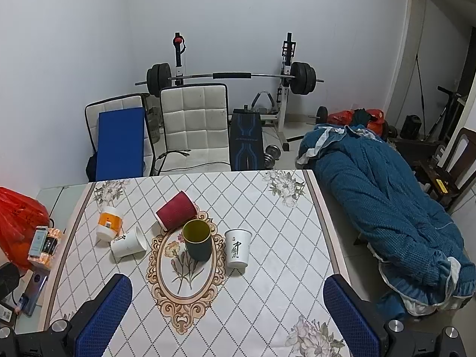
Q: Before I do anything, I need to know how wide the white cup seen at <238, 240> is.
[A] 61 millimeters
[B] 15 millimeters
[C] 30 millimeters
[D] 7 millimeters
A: [A]
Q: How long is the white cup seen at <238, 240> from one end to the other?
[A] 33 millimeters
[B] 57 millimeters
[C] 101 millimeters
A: [C]
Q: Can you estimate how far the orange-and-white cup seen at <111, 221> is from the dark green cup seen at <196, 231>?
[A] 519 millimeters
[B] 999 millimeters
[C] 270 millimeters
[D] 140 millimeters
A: [C]
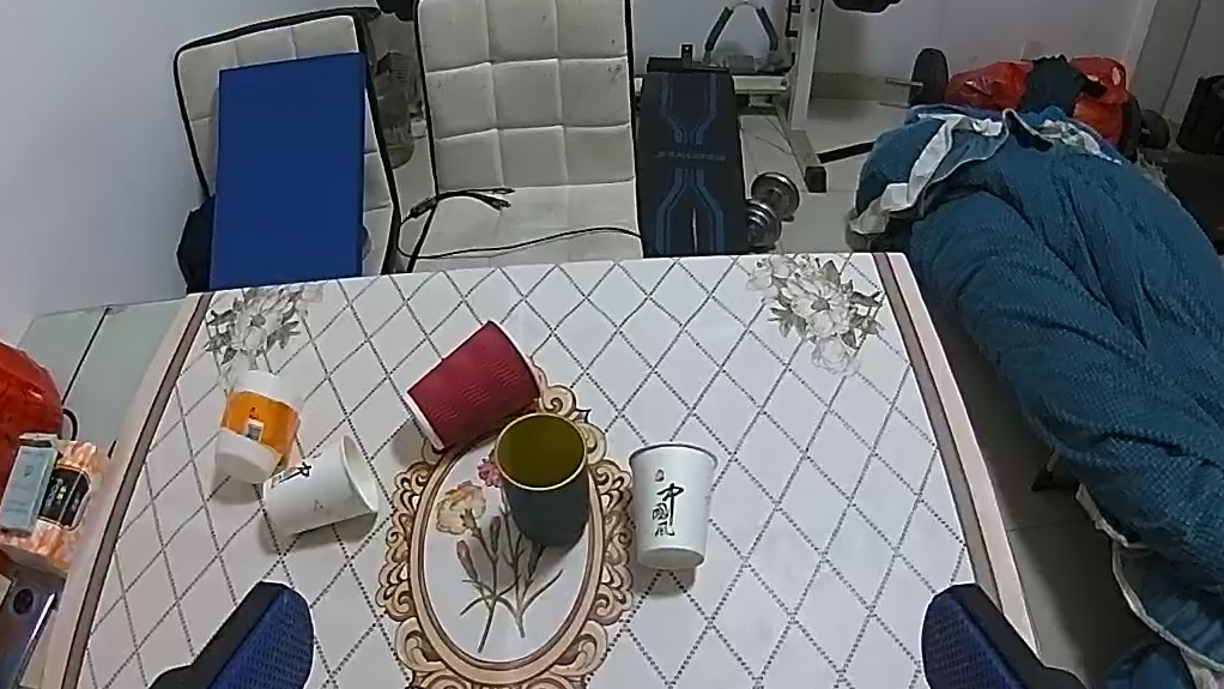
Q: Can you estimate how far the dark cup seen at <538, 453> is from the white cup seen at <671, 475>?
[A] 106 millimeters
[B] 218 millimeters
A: [A]
